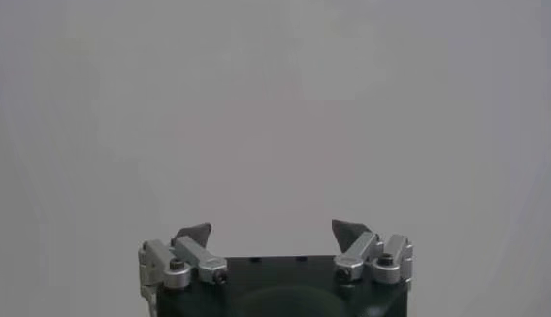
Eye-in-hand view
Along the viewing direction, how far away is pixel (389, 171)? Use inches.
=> about 17.7 inches
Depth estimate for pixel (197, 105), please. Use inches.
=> about 16.4 inches
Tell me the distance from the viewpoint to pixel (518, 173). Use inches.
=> about 18.2 inches
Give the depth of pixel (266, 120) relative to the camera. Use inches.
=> about 16.8 inches
